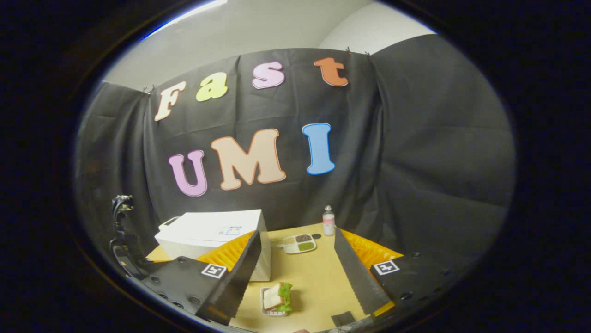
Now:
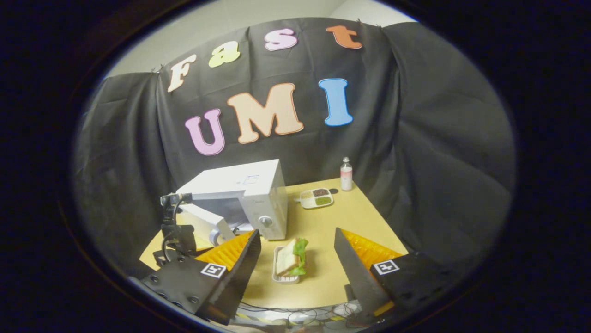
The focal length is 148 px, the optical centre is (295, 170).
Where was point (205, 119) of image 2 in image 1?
[188, 159]
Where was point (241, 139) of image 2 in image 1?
[223, 186]
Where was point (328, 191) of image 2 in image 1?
[311, 237]
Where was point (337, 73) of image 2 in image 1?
[321, 116]
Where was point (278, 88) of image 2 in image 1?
[261, 134]
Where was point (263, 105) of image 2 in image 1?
[246, 152]
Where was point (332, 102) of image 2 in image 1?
[315, 150]
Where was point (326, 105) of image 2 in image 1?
[308, 153]
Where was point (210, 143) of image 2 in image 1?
[193, 185]
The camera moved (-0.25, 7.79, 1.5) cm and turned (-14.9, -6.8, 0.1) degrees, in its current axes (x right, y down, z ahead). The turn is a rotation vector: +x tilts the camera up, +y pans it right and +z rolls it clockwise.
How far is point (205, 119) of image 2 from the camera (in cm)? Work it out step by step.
In image 1: (188, 159)
Lens distortion: too large to triangulate
Depth by eye ≈ 65.3 cm
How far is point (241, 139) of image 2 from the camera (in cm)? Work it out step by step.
In image 1: (223, 186)
Lens distortion: too large to triangulate
Depth by eye ≈ 72.0 cm
